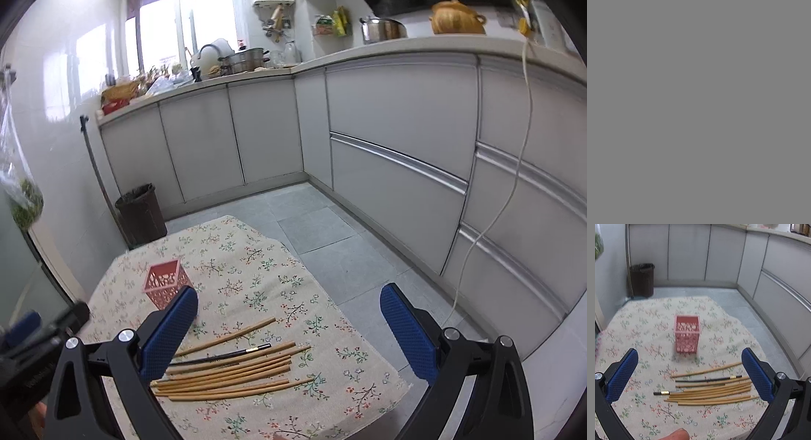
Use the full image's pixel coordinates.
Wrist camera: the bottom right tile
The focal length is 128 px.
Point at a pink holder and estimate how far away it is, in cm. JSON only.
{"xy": [686, 332], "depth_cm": 34.6}
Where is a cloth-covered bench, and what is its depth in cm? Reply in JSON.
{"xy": [649, 323], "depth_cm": 49.9}
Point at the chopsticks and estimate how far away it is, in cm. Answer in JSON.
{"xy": [711, 388], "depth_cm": 30.4}
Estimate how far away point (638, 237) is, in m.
1.007
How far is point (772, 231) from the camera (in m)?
0.677
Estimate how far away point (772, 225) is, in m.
1.151
